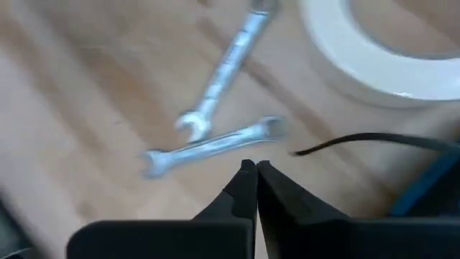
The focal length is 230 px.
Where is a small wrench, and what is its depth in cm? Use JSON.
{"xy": [267, 130], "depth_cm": 15.3}
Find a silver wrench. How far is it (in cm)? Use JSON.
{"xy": [197, 118], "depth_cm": 16.5}
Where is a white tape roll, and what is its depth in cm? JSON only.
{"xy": [390, 79], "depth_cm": 10.4}
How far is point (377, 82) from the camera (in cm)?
10.5
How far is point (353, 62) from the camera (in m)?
0.107
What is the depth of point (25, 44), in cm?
21.1
